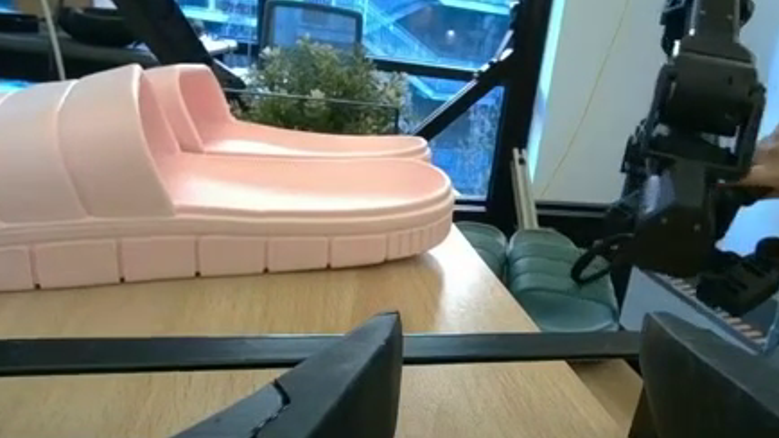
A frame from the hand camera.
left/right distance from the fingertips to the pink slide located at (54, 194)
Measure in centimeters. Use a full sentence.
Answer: The left-right offset of the pink slide located at (54, 194) with respect to the end effector is 14.8 cm left.
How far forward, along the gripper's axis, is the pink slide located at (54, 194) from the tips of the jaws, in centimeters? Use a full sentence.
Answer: Moving straight along its axis, the tool tip reaches the level of the pink slide located at (54, 194) after 8.6 cm.
